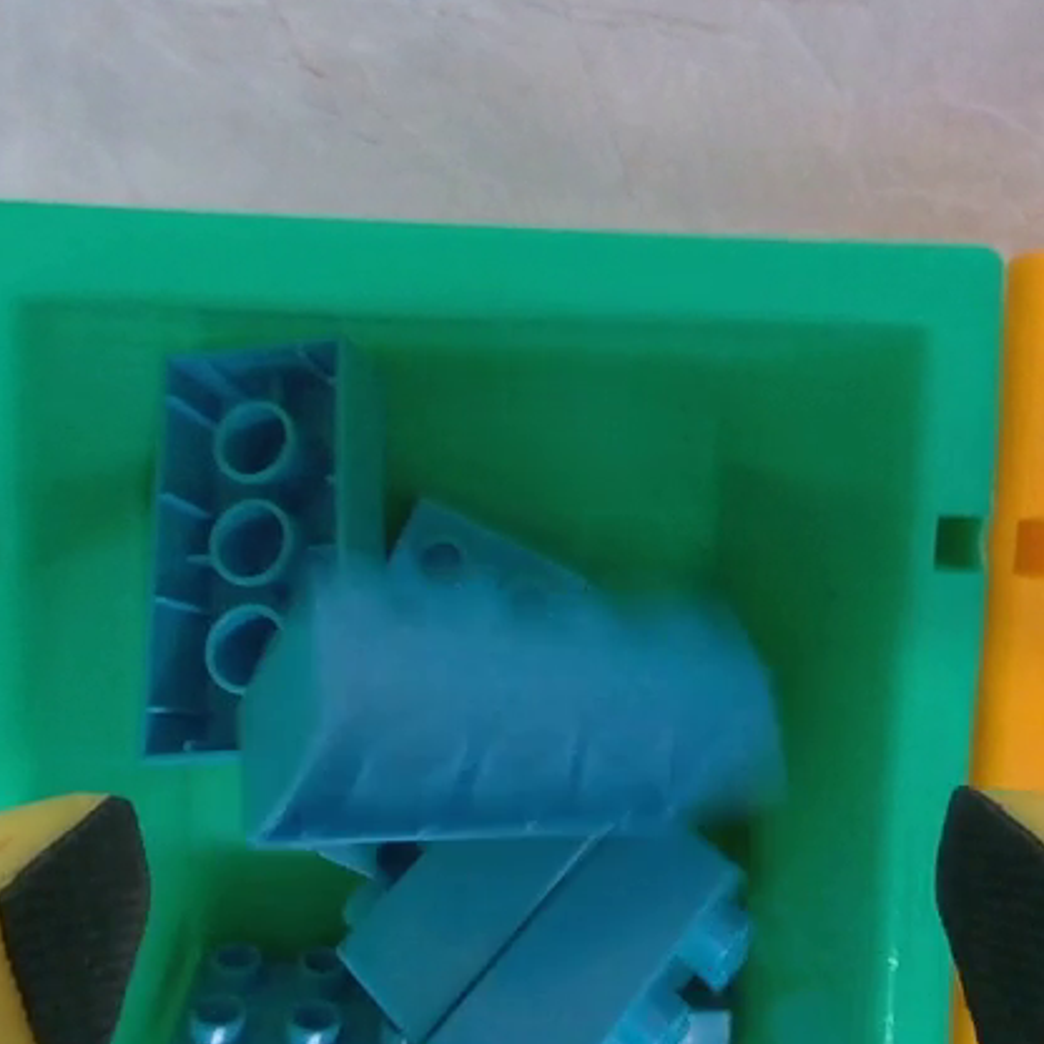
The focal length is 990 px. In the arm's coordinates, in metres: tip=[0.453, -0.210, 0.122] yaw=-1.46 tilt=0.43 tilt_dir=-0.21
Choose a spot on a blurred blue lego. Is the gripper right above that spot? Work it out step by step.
Blurred blue lego: pixel (510, 708)
Spot straight below the gripper: (493, 714)
Error right in the picture ≈ 0.003 m
Error up in the picture ≈ 0.000 m
Picture right, in the arm's axes = (cos(yaw), sin(yaw)) = (cos(-1.46), sin(-1.46)) = (0.111, -0.994)
Picture up, in the arm's axes = (-sin(yaw), cos(yaw)) = (0.994, 0.111)
Move = error right × picture right + error up × picture up = 0.003 × (0.111, -0.994) + 0.000 × (0.994, 0.111) = (0.000, -0.003) m
Target = tip + move = (0.453, -0.210) + (0.000, -0.003) = (0.453, -0.213) m
Distance to move = √(0.000² + (-0.003)²) = 0.003 m
Lined up (within 0.02 m)? 0.003 < 0.02, so yes
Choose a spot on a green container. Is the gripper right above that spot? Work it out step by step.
Green container: pixel (447, 257)
Spot straight below the gripper: (493, 714)
Error right in the picture ≈ -0.007 m
Error up in the picture ≈ 0.059 m
Picture right, in the arm's axes = (cos(yaw), sin(yaw)) = (cos(-1.46), sin(-1.46)) = (0.111, -0.994)
Picture up, in the arm's axes = (-sin(yaw), cos(yaw)) = (0.994, 0.111)
Move = error right × picture right + error up × picture up = -0.007 × (0.111, -0.994) + 0.059 × (0.994, 0.111) = (0.058, 0.014) m
Target = tip + move = (0.453, -0.210) + (0.058, 0.014) = (0.511, -0.196) m
Distance to move = √(0.058² + 0.014²) = 0.060 m
Lined up (within 0.02 m)? 0.060 ≥ 0.02, so no
